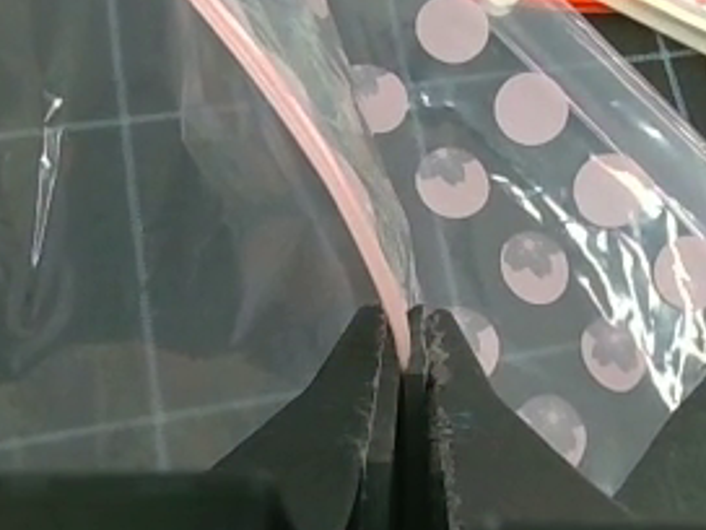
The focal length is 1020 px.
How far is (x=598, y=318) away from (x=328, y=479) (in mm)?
282

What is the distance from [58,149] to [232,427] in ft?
0.375

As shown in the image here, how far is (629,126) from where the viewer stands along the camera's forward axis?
379 millimetres

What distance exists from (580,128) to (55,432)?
0.697ft

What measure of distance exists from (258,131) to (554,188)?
0.358 ft

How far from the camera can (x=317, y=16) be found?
37.9 cm

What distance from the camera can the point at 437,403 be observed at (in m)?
0.106

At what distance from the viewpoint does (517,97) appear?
0.380m

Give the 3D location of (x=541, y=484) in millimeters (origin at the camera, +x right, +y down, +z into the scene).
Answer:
(16, 19, 87)

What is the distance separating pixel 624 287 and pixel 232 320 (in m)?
0.138

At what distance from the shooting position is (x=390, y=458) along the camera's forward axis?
95mm

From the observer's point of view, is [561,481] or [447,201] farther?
[447,201]

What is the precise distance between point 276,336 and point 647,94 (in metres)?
0.171

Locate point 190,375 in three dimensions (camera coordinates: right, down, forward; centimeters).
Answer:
(-5.2, 3.5, 33.7)

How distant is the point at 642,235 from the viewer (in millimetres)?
365

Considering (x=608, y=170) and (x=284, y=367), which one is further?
(x=608, y=170)

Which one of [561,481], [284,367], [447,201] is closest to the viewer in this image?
[561,481]

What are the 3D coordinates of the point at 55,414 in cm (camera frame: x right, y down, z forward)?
(-9.3, 4.7, 33.0)

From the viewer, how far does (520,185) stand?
0.369 meters

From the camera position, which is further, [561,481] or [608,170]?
[608,170]

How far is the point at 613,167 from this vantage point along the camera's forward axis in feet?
1.224

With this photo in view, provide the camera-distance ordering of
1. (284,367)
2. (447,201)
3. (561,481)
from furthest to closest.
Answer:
(447,201) > (284,367) > (561,481)

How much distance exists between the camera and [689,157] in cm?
37.6
